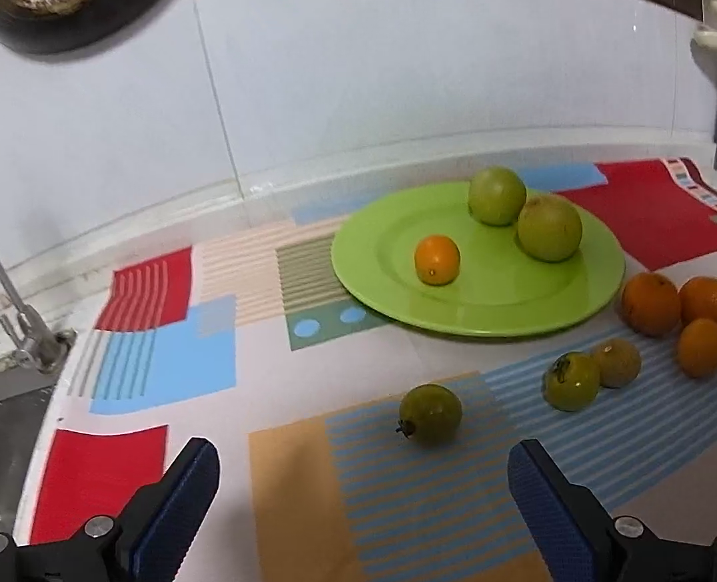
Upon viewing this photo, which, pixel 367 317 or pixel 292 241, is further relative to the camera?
pixel 292 241

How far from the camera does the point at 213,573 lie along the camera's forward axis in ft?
0.44

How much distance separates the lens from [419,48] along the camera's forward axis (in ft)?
1.10

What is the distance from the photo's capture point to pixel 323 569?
0.442 feet

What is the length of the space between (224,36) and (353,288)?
0.25 meters

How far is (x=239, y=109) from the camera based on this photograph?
333 mm

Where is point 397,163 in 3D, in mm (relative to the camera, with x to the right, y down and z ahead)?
(37, -125, 386)

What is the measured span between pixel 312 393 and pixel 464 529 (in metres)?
0.11

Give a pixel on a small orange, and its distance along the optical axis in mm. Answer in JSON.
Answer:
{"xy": [436, 260], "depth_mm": 261}

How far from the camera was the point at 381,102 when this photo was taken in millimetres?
359

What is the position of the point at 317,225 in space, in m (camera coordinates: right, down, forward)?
(-0.037, -0.060, 0.366)

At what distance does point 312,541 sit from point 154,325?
21.6 centimetres

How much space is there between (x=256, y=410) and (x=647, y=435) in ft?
0.68

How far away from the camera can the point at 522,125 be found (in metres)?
0.40

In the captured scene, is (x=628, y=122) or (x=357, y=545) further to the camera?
(x=628, y=122)

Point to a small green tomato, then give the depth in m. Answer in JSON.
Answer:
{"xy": [430, 415], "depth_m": 0.170}

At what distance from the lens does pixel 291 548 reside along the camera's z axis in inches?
5.65

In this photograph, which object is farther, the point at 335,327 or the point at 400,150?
the point at 400,150

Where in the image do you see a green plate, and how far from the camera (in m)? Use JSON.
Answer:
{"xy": [588, 293], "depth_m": 0.228}

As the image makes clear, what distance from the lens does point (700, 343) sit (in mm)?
167
